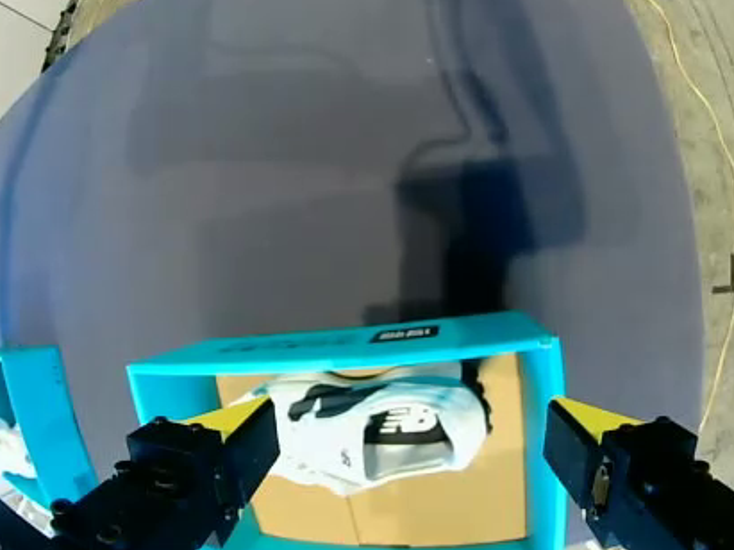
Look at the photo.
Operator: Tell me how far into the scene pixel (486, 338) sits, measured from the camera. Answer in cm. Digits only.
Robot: 25.8
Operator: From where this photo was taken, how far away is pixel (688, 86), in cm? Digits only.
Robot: 90.3
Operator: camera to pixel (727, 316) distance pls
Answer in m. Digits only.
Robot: 0.905
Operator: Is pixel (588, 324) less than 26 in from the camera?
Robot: Yes.
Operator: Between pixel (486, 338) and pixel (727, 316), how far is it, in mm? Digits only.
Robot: 1390
